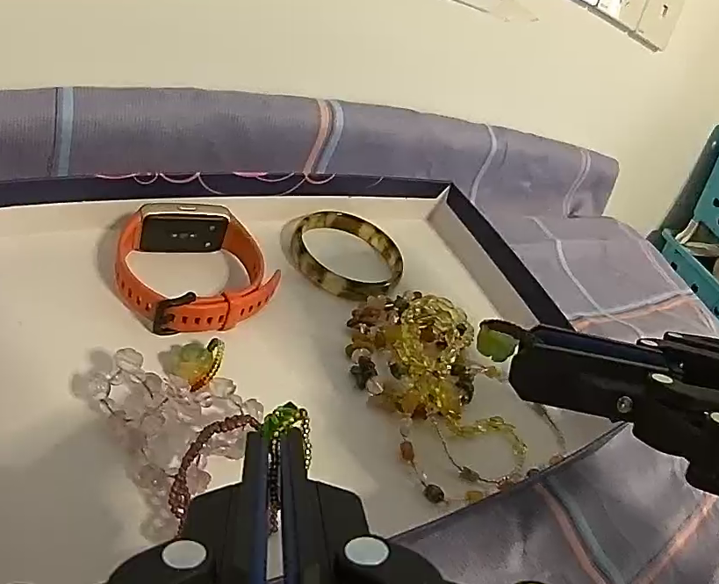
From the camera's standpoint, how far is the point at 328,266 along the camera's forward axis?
0.280 meters

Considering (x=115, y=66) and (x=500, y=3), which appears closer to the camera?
(x=115, y=66)

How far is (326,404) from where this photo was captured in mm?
216

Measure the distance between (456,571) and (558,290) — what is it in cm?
23.1

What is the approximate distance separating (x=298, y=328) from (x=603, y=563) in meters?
0.183

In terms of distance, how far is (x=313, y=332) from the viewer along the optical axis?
243 millimetres

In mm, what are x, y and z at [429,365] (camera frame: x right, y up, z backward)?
(32, -33, -241)

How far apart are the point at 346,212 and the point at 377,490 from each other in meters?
0.167

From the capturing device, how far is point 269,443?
0.115 metres

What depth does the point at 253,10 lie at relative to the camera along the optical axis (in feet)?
0.936

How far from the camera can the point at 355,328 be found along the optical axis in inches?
9.75

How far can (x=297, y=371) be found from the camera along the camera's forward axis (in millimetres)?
223

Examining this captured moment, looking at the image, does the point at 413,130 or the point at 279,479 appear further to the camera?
the point at 413,130

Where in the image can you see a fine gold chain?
(309,442)

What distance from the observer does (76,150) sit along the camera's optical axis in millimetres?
258

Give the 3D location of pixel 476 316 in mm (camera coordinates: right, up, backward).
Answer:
(66, -13, -301)

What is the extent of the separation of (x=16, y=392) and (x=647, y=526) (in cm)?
29.9
